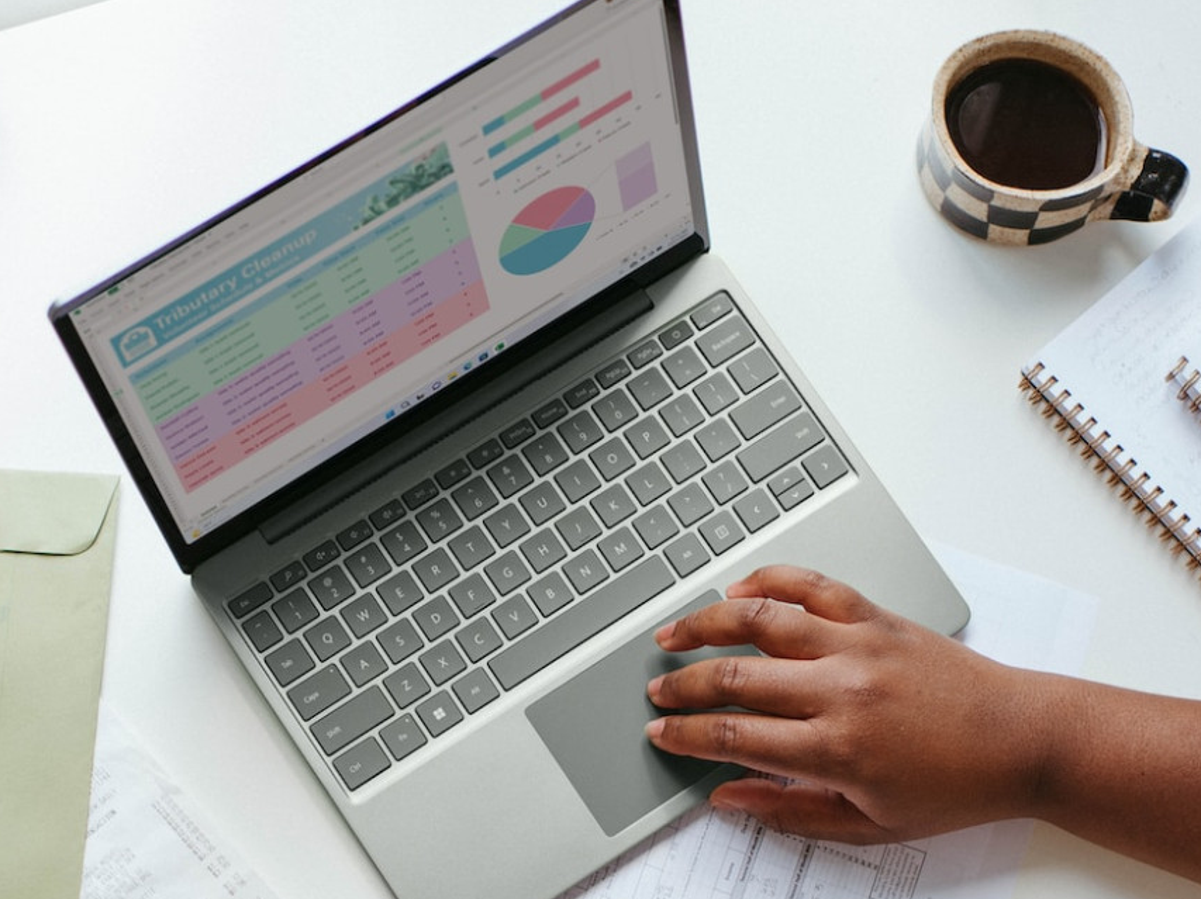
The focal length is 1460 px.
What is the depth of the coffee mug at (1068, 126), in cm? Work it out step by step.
Edges: (916, 167), (1187, 167)
True size ≈ 16.1 cm
Apparent size = 1187 − 916 = 271 px
Depth = focal length × true size / apparent size = 1460 × 16.1 / 271 = 86.7 cm
